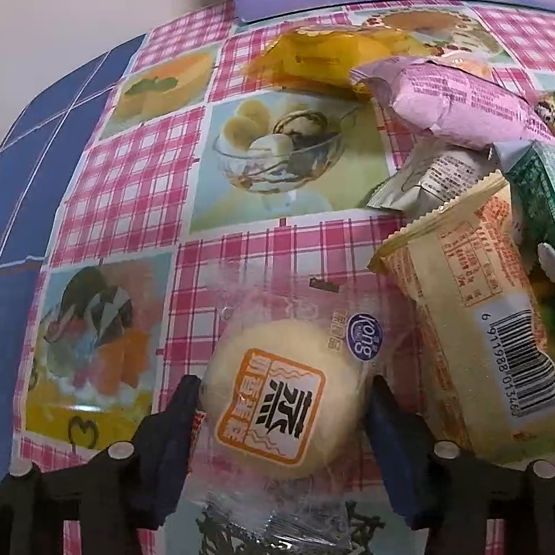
### To swap the round bun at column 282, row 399 and the yellow packet at column 502, row 396, which way should someone at the camera slide the round bun, right or left?
right

### Suppose the round bun and the pink packet at column 438, row 99 trade spots. Would the round bun then be the one farther right in the image?
yes

### Suppose a fan blew on the yellow packet at column 502, row 396 from the side that faces the centre of the picture. Which way would it get pushed, right or left?
right

